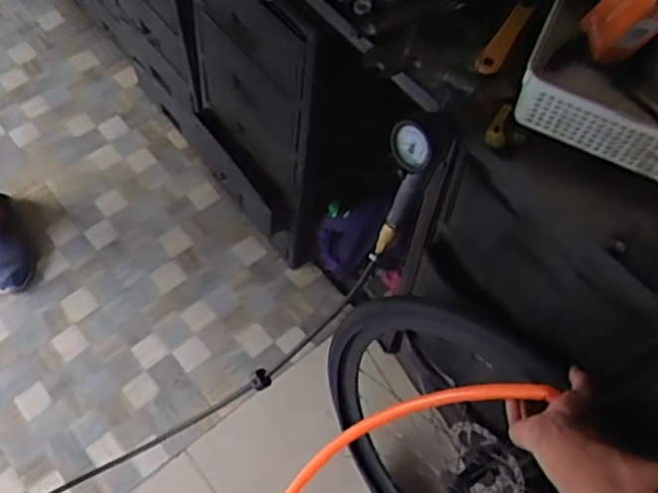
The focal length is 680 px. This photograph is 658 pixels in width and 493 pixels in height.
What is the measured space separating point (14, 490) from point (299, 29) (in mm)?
1073

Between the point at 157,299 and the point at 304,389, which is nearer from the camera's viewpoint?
the point at 304,389

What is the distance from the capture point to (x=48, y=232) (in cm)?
166.9

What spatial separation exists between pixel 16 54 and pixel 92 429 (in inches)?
43.20

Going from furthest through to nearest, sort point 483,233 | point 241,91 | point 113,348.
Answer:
point 113,348 > point 241,91 > point 483,233

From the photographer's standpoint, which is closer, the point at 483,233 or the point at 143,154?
the point at 483,233

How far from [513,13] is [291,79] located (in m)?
0.40

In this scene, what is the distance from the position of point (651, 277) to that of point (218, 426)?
95.1 cm

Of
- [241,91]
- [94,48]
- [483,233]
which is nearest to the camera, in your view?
[483,233]

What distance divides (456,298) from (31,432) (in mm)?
956

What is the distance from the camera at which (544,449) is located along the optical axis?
0.71 metres

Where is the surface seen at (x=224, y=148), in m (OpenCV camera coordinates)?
(-0.223, -0.208, 1.441)

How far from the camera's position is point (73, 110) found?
1.79m

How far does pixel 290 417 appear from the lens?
56.04 inches

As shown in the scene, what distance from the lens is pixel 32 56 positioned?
1.89 meters

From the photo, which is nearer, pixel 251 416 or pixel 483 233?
pixel 483 233

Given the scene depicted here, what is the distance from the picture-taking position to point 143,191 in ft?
5.59

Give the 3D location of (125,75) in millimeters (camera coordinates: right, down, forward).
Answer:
(-558, -470, 1862)

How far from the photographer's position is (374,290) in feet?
5.11

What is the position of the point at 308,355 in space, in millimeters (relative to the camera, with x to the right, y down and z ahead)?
(-42, 227, 1415)

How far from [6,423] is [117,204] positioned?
0.56m

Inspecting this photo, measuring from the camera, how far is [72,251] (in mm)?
1642

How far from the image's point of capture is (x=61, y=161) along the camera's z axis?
1730mm
